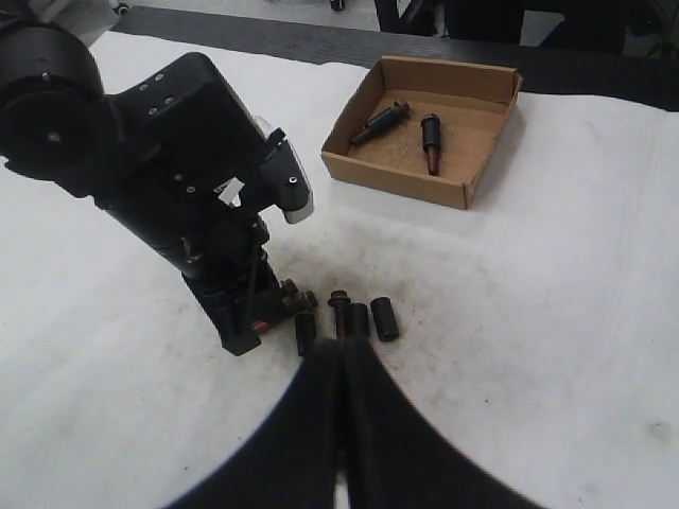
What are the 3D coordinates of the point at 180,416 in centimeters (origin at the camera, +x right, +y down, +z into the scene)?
(-13.5, 15.9, 44.5)

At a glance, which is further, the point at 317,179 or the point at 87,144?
the point at 317,179

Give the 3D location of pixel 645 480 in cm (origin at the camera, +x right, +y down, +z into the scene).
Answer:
(19.8, 16.2, 33.8)

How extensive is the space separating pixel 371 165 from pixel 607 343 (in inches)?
9.79

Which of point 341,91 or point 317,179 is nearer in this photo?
point 317,179

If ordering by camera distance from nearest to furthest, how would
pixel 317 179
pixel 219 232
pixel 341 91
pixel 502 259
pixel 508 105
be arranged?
pixel 219 232, pixel 502 259, pixel 508 105, pixel 317 179, pixel 341 91

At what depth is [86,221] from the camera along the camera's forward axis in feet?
2.014

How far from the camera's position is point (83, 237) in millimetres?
600

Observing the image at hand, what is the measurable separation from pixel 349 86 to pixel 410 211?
0.687 feet

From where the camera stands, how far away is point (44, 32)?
0.930ft

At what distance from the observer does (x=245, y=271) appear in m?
0.376

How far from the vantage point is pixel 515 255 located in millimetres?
453

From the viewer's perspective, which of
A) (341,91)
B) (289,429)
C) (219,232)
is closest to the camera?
(289,429)

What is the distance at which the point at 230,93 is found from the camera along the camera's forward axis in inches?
12.14

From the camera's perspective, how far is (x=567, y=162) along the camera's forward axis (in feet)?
1.618

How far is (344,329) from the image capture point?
0.442m

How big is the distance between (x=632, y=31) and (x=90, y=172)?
65.15 inches

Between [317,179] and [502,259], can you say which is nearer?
[502,259]

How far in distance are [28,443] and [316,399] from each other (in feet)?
1.628

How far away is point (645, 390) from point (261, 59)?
58.3 cm

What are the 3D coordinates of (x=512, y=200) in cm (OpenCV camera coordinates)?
(16.1, -2.7, 48.5)

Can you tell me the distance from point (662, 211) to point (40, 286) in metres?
0.617

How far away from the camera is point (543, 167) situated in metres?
0.497
